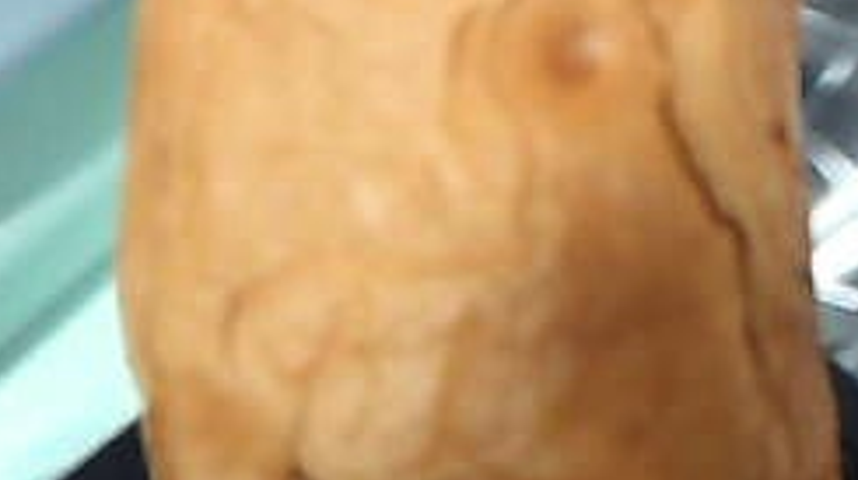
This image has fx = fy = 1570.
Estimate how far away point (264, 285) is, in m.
0.089
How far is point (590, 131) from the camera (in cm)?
9.0
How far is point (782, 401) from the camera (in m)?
0.094
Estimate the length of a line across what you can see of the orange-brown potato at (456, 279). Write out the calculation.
Physical span ~ 4.2 cm
Opposite edges: (122, 310), (806, 247)
Span in pixels = sqrt((806 - 122)**2 + (310 - 247)**2) = 687 px
